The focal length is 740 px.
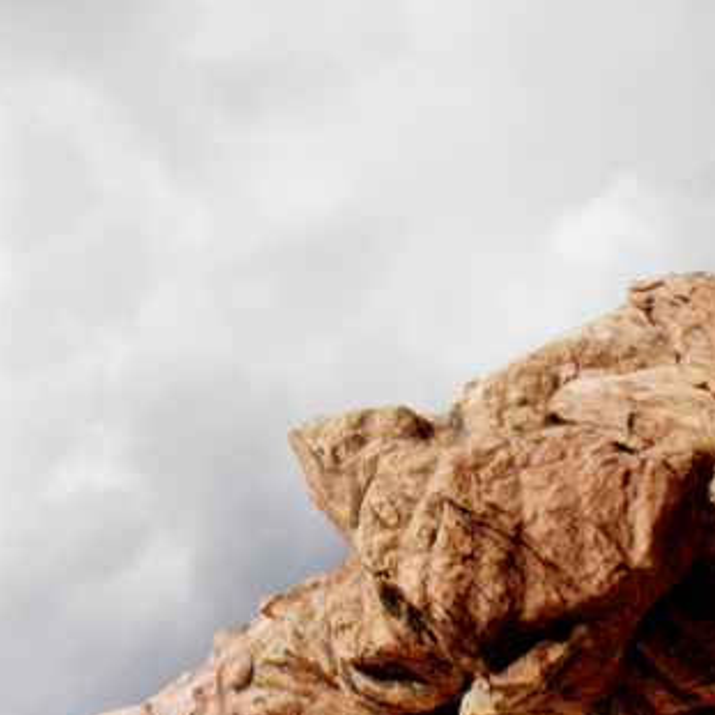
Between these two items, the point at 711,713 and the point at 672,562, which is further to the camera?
the point at 711,713

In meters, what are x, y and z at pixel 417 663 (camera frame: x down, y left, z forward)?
(26.47, -5.49, 72.68)

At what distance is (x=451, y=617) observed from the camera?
51.7 meters

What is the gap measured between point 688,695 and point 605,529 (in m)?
14.7

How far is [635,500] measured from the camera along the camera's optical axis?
50.8 meters

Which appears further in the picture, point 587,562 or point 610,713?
point 610,713

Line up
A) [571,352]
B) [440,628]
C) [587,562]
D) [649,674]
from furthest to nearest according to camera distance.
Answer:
[571,352]
[649,674]
[440,628]
[587,562]

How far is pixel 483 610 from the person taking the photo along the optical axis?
51.6m

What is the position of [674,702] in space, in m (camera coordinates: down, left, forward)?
(23.01, -22.01, 56.31)

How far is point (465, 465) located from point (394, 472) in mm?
7072

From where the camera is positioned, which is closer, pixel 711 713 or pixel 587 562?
pixel 587 562

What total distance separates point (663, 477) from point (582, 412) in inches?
343

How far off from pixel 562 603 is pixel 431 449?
15.6m

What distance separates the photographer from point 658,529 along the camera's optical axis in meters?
49.9

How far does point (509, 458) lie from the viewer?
54384 mm

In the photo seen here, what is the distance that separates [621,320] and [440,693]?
3868 centimetres

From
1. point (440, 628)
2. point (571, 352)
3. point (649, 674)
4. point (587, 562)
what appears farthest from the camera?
point (571, 352)

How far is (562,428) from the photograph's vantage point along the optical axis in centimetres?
5531

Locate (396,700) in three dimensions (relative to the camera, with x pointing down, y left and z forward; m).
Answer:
(29.94, -3.66, 73.89)

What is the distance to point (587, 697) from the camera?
57699 millimetres

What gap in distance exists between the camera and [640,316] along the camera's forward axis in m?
77.9

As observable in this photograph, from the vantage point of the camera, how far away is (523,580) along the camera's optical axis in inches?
2029

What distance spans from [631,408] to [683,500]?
8.67 metres
